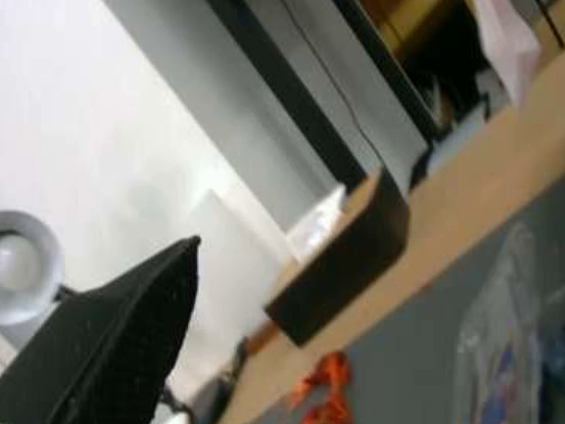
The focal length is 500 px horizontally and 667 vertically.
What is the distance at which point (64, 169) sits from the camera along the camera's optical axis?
101.4 cm

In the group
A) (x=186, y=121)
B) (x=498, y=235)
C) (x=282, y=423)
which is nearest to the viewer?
(x=498, y=235)

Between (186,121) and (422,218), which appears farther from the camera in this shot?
(186,121)

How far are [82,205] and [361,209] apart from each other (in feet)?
2.021

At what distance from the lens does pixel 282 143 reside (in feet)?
3.474

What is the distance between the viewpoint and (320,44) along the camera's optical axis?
1.373 meters

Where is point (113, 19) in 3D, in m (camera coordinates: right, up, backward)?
(-0.267, 0.233, -0.866)

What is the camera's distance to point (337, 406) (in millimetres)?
536

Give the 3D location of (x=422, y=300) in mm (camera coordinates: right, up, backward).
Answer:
(160, -76, -547)

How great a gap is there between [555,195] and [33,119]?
900 millimetres

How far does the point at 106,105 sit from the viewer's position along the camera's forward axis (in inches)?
36.66

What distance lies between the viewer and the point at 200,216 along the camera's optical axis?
3.000 feet

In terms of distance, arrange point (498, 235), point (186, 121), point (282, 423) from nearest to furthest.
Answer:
1. point (498, 235)
2. point (282, 423)
3. point (186, 121)

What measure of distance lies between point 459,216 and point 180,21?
24.79 inches

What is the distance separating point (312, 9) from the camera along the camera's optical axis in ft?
4.694

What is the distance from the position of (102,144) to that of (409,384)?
0.702 metres

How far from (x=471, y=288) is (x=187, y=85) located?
61.4 cm

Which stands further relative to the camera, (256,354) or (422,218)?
(256,354)

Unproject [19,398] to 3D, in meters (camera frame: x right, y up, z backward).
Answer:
(-0.037, -0.020, -0.077)

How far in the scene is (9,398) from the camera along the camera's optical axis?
0.078m

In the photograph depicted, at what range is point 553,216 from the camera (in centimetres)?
43.2

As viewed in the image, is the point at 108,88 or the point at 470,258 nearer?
the point at 470,258

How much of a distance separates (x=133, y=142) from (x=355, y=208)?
1.496ft
